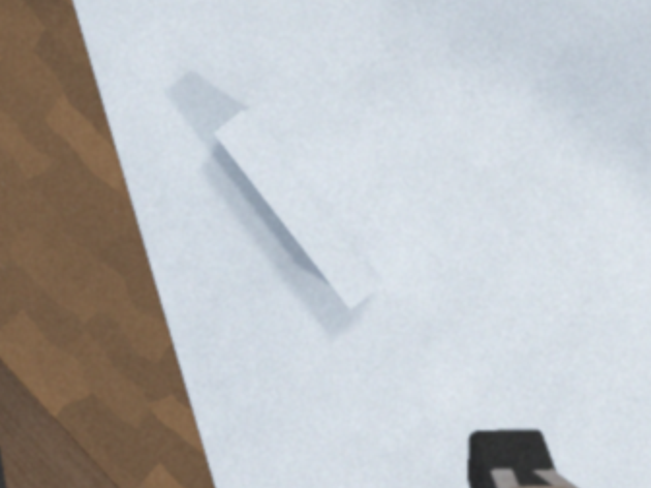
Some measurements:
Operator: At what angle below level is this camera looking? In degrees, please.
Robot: 79
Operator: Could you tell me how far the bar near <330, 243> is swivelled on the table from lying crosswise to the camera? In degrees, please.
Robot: 52
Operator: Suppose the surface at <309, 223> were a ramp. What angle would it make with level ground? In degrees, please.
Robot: 0
